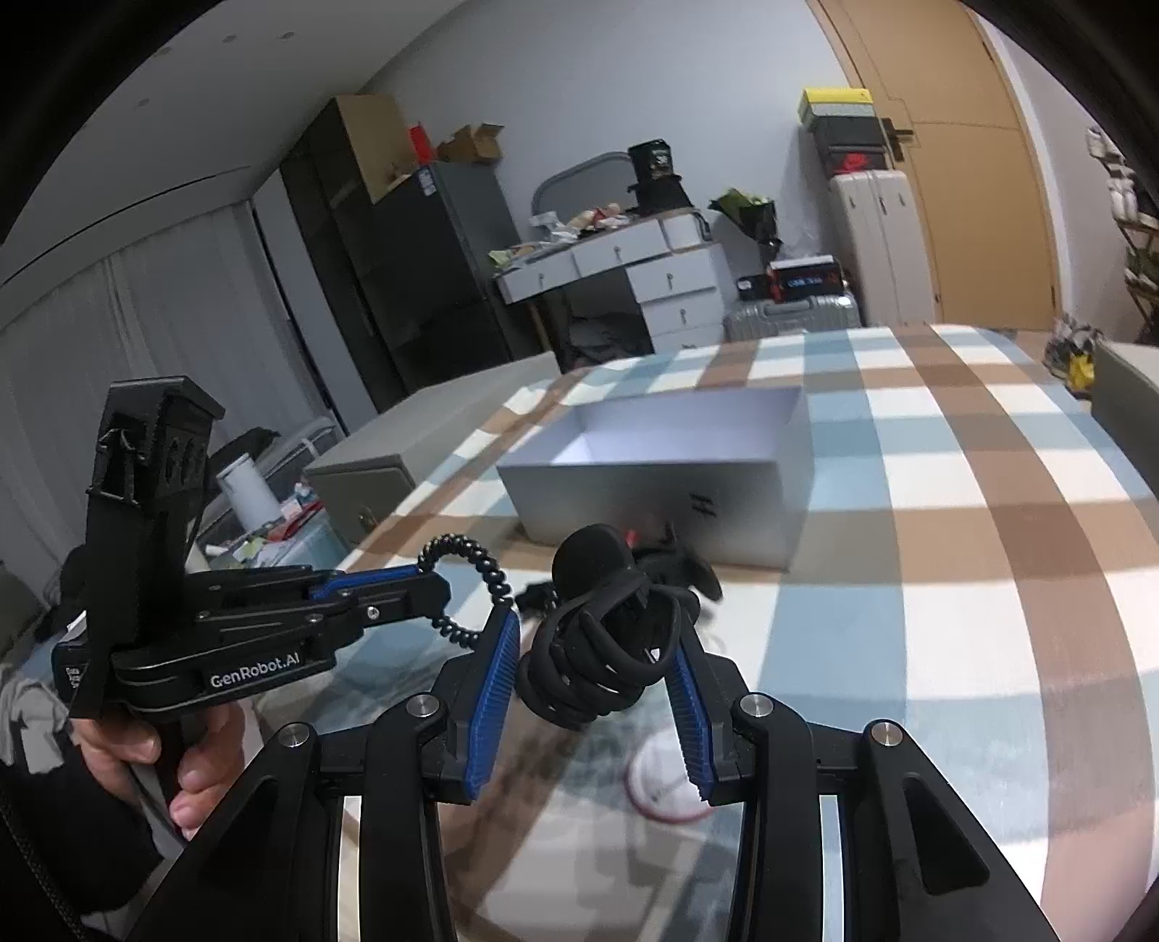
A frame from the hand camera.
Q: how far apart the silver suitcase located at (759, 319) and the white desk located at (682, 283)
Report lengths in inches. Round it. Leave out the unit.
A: 16
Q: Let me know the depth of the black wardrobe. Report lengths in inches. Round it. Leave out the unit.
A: 79
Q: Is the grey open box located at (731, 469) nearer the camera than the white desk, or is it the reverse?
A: grey open box
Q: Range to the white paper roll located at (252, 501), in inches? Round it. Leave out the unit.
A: 40
